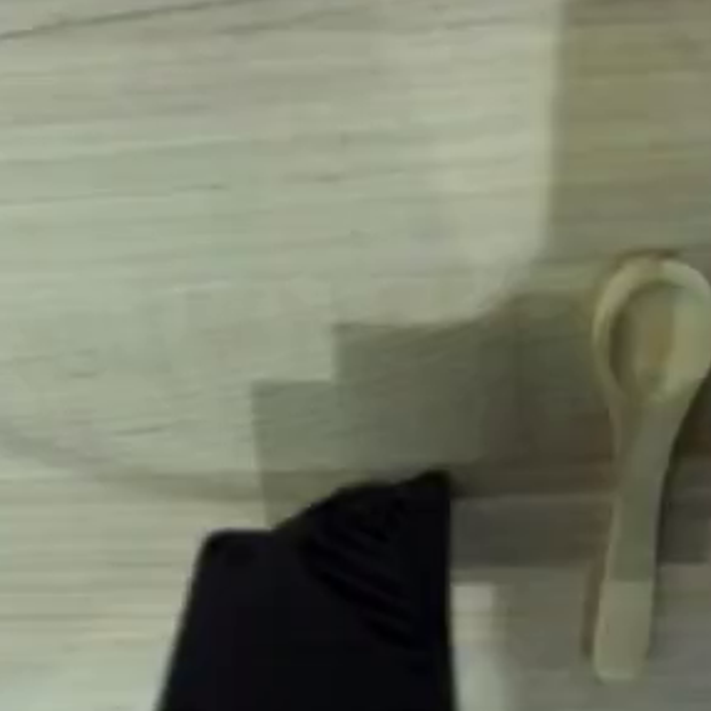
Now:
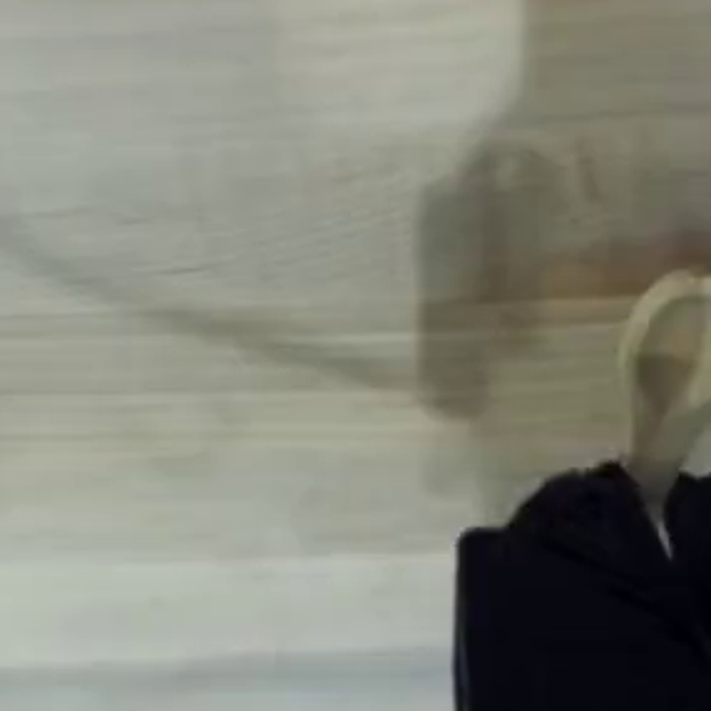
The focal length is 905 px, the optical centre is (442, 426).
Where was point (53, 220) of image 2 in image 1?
out of view
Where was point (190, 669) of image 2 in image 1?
out of view
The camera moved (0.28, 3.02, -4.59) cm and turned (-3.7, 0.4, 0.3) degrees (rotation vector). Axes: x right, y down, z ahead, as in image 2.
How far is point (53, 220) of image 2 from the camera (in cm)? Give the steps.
In image 1: out of view, so can't triangulate
Estimated depth ≈ 23.2 cm
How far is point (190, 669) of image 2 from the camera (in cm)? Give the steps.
In image 1: out of view, so can't triangulate
Estimated depth ≈ 32.8 cm
